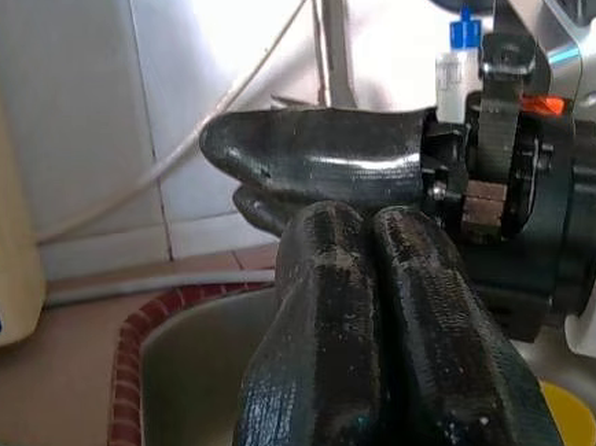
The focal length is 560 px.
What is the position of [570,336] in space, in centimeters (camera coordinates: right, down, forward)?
(6.9, 2.9, 13.5)

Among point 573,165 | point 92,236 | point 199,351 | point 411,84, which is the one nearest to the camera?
point 573,165

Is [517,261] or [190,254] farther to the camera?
[190,254]

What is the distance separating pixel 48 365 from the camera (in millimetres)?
369

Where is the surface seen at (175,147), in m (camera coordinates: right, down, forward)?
(-0.114, -0.070, 0.516)

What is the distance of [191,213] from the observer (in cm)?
53.4

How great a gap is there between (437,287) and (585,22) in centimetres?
11.5

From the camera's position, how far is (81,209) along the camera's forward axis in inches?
19.81

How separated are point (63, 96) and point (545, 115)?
17.45 inches

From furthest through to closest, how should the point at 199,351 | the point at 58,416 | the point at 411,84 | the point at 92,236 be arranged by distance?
the point at 411,84 → the point at 92,236 → the point at 199,351 → the point at 58,416

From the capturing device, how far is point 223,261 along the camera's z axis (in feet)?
1.729

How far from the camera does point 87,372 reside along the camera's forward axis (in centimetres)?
35.7

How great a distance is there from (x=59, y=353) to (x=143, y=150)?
0.659 ft

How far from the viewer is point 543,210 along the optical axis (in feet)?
0.405

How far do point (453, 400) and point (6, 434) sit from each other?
316 millimetres

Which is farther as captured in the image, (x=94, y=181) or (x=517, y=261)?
(x=94, y=181)

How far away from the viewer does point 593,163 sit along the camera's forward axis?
0.124m

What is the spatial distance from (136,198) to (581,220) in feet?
1.472

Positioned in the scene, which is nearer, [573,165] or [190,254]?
[573,165]

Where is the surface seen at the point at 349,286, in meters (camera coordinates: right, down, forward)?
(0.006, 0.008, 0.068)

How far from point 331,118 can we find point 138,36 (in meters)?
0.398

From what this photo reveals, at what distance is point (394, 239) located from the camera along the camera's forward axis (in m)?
0.083

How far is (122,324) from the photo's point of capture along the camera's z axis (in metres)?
0.417
